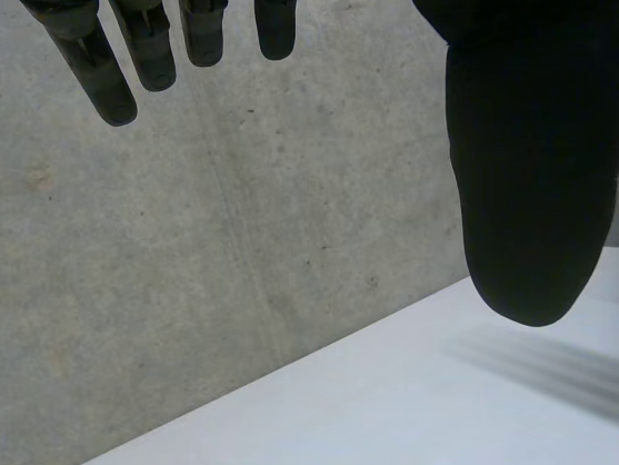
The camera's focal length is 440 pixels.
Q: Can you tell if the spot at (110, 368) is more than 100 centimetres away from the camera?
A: no
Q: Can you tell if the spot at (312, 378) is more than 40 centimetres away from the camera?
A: yes
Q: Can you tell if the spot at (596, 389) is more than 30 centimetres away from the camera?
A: yes
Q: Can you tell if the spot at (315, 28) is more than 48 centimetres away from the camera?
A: yes
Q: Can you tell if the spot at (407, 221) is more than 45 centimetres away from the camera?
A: yes
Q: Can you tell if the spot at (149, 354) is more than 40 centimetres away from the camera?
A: yes
